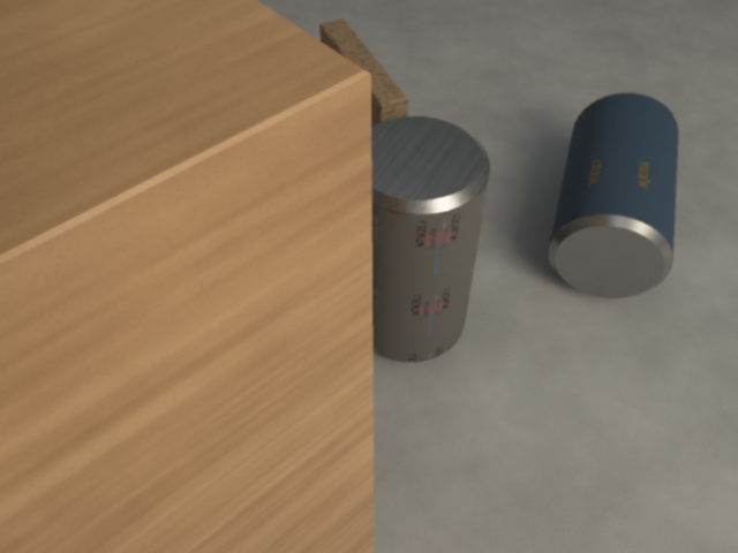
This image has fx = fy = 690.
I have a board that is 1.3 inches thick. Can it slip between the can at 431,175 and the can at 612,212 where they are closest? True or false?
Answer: True.
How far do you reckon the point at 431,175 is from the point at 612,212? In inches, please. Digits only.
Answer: 4.7
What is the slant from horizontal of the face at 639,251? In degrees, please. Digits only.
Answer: 90
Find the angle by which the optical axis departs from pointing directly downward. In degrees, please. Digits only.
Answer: 40
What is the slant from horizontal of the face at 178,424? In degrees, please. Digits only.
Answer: 90
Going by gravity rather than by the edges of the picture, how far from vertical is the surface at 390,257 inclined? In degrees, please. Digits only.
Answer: 0
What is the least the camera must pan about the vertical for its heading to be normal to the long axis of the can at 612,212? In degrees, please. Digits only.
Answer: 73
